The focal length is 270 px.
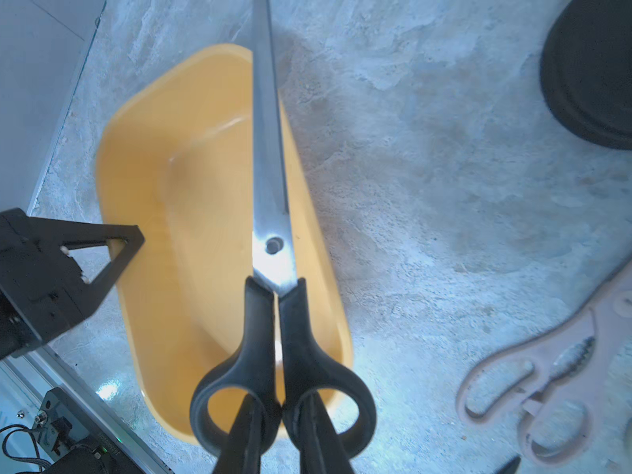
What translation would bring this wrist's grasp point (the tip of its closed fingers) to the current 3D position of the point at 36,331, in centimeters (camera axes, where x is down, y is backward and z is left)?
(-0.3, -3.8, 14.8)

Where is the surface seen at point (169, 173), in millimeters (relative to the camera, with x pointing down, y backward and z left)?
(-62, -263, 154)

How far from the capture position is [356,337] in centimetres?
23.1

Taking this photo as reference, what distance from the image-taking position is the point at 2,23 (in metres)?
0.258

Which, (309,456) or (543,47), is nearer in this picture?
(309,456)

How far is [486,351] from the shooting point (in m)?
0.215

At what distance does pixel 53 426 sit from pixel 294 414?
0.406 m

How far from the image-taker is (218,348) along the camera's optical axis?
0.249 m

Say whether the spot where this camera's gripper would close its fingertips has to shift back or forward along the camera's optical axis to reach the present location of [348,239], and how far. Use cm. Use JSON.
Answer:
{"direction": "forward", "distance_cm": 14.0}

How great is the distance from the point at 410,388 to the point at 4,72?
20.84 inches

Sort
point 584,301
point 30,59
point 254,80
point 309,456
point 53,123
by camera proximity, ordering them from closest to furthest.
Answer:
point 309,456 → point 254,80 → point 584,301 → point 30,59 → point 53,123

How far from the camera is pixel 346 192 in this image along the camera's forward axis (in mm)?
234

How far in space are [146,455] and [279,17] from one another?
452 millimetres

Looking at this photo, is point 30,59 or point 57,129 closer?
point 30,59

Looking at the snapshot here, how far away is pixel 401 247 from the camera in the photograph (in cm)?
22.5

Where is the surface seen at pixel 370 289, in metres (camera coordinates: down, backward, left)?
(0.042, -0.230, -0.044)

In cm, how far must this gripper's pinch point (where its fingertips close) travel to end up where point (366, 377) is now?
15.8

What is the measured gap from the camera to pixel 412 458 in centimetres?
22.3

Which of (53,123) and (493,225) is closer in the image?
(493,225)

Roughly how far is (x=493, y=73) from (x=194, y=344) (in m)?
0.320

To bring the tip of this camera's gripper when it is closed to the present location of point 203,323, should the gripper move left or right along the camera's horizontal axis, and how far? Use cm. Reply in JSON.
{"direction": "left", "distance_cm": 10.2}

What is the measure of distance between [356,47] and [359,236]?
0.149 m

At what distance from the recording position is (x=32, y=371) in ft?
0.991

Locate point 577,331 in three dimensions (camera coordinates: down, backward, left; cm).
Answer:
(6.0, -20.3, -17.7)

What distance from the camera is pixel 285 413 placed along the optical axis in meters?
0.079

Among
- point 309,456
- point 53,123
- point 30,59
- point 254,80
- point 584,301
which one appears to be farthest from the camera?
point 53,123

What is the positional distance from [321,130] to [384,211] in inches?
3.37
